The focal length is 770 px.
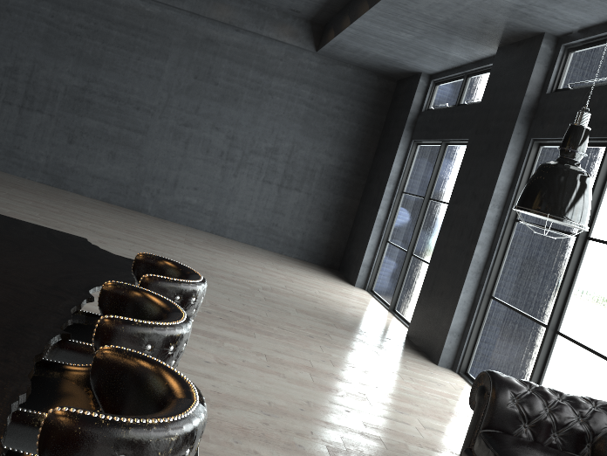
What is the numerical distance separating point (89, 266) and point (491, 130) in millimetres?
6694

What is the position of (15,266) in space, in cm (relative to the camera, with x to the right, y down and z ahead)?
(-112, 15, 297)

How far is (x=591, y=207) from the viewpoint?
6911mm

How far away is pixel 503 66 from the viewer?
939cm

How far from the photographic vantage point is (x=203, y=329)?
6918 mm

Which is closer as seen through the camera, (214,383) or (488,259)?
(214,383)

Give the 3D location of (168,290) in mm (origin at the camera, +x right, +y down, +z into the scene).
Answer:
(-482, 223, 2754)

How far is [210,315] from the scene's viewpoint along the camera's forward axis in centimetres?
757

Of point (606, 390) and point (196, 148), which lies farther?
point (196, 148)

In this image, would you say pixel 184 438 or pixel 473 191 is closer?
pixel 184 438

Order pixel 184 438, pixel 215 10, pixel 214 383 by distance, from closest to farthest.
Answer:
pixel 184 438, pixel 214 383, pixel 215 10

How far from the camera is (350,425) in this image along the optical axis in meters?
5.50

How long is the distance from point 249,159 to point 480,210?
658cm

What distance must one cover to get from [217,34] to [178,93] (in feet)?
4.33

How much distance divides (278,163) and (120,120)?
10.0ft

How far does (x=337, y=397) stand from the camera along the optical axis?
611cm

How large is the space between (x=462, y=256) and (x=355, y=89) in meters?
6.50

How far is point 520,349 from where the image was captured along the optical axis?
7.55m

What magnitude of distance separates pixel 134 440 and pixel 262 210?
1338cm

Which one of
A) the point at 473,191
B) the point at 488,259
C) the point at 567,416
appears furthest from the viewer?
the point at 473,191

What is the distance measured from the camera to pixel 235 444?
4460 millimetres

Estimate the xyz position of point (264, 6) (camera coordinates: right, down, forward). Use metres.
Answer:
(-0.71, -4.07, 14.11)

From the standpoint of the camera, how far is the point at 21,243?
3439 mm
